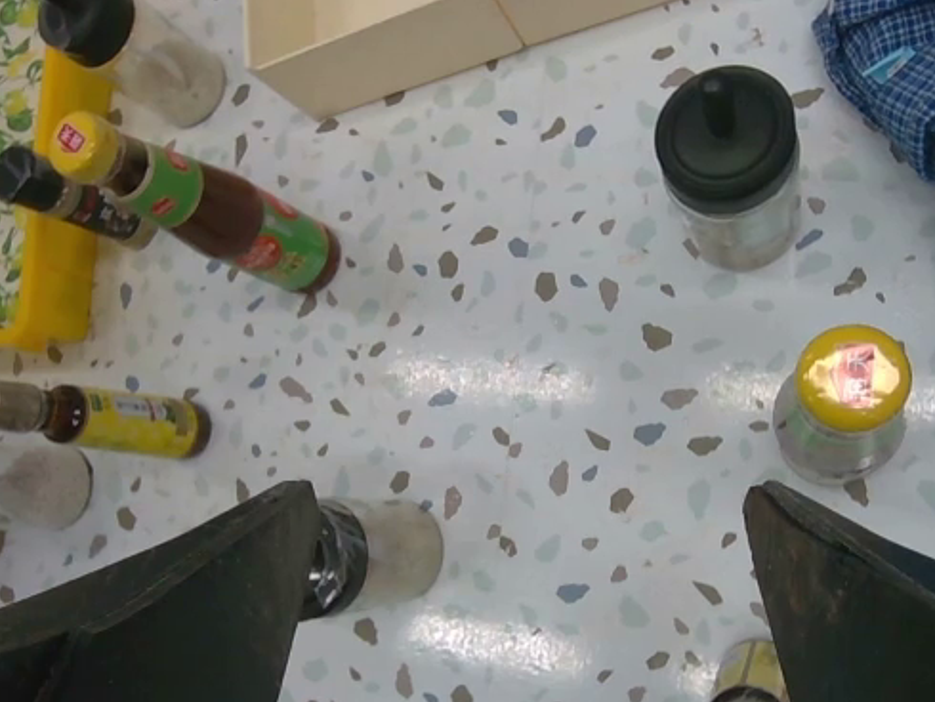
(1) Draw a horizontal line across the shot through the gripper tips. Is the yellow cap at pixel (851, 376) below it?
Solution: no
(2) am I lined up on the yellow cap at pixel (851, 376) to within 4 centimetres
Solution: no
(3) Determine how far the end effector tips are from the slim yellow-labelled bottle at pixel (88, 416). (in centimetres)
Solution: 40.6 centimetres
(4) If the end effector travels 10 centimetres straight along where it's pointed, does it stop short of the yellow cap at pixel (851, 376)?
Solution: no
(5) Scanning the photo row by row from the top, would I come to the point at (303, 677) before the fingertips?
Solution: no
